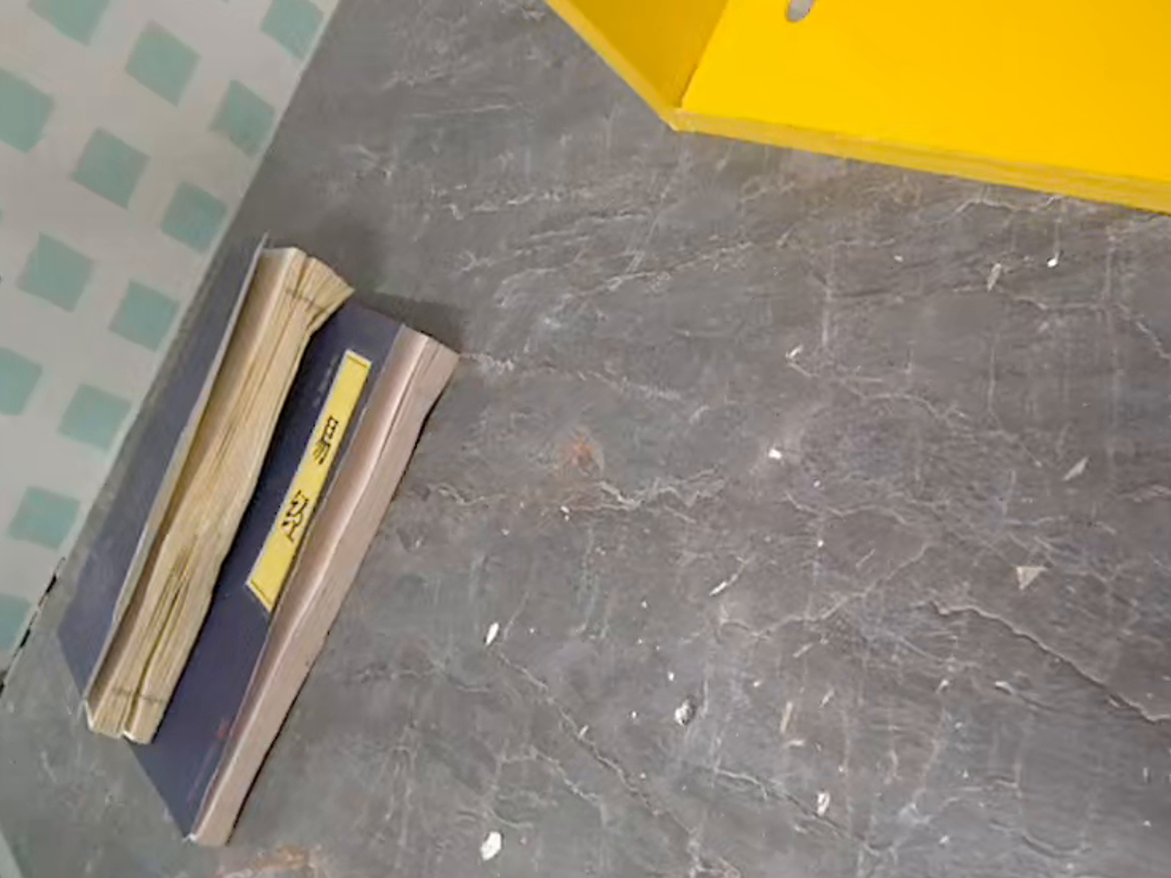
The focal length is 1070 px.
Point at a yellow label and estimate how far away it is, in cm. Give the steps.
Pixel: (352, 366)
Edge pixels: (259, 599), (361, 357)
Size in the image = √((361 - 259)² + (599 - 357)²) = 263 px
True size ≈ 9.1 cm
Distance from the camera = focal length × true size / size in the image = 1070 × 9.1 / 263 = 37.0 cm
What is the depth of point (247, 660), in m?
0.385
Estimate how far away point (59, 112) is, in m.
0.554
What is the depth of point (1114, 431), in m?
0.235
